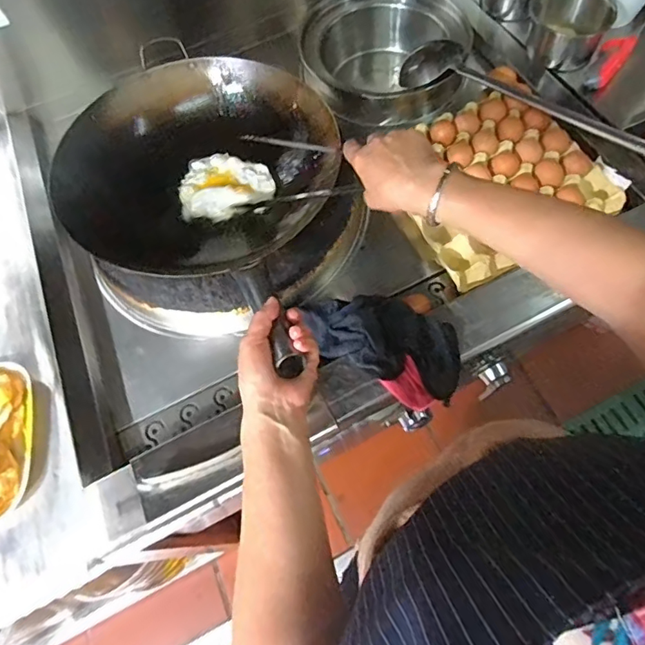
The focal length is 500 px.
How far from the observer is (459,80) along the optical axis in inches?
31.97

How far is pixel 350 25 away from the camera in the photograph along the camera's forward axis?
0.85m

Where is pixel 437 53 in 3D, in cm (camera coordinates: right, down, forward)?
(19.4, -45.4, 78.4)

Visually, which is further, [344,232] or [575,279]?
[344,232]

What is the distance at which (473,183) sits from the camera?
1.380 ft

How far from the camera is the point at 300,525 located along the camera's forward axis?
0.41 metres

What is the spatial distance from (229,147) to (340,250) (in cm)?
26.5

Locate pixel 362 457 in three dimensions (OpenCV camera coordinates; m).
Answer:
(0.106, 0.333, 1.364)

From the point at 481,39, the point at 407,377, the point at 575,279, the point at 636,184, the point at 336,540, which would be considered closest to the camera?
the point at 575,279

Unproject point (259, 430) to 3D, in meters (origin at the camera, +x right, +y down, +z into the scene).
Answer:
(-0.051, 0.085, 0.440)

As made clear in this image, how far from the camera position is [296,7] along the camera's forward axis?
1.03 meters

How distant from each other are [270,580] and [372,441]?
39.68 inches

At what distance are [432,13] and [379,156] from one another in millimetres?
581

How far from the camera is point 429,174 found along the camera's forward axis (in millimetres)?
437

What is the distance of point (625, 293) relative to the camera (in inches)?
14.13

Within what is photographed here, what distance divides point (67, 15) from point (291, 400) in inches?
49.23

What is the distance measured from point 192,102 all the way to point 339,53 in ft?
1.03

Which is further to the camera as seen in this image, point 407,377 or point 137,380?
point 137,380

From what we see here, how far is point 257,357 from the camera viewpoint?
46.2 cm

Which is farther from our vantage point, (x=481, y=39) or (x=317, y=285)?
(x=481, y=39)

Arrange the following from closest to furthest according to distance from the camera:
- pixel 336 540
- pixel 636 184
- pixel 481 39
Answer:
1. pixel 636 184
2. pixel 481 39
3. pixel 336 540

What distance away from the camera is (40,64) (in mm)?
969

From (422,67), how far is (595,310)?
0.59 meters
